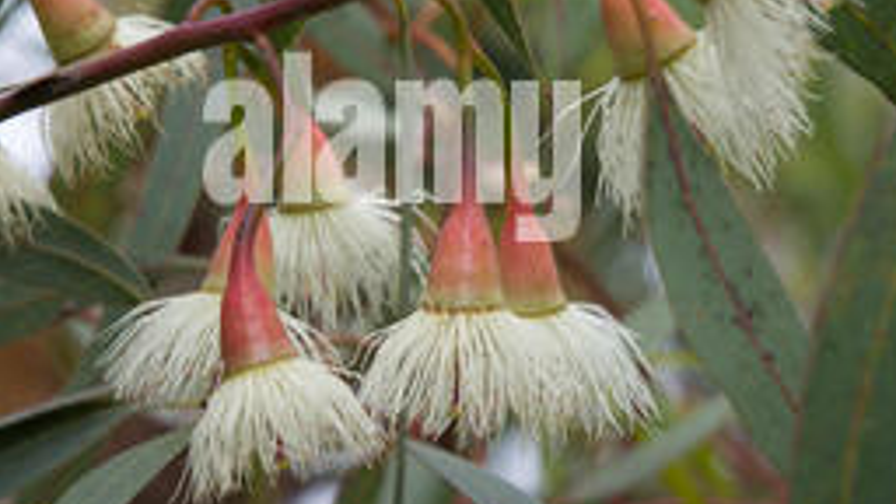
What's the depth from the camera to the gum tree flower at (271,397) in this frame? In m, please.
0.281 m
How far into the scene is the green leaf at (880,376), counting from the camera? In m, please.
0.246 m
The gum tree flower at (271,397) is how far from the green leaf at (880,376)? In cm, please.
7.5 cm
